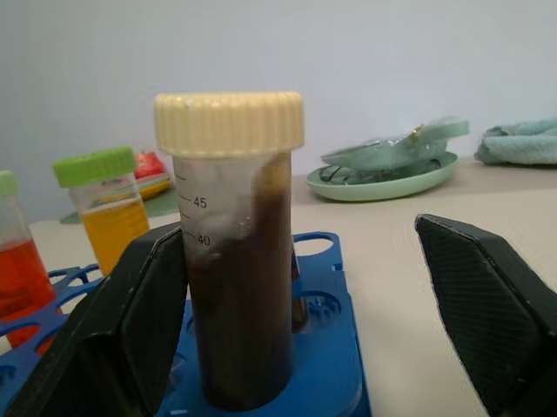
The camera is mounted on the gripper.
which one closer to camera, pixel (88, 188) or pixel (295, 396)?
Answer:
pixel (295, 396)
which one closer to camera, pixel (526, 150) or pixel (200, 311)?
Answer:
pixel (200, 311)
Where along the depth axis is pixel (227, 370), counting from the camera in centimetres?
Answer:
8.9
Tell me how far into the scene pixel (230, 148) sits, measured from the camera. Answer in centimetres.
Answer:
7.3
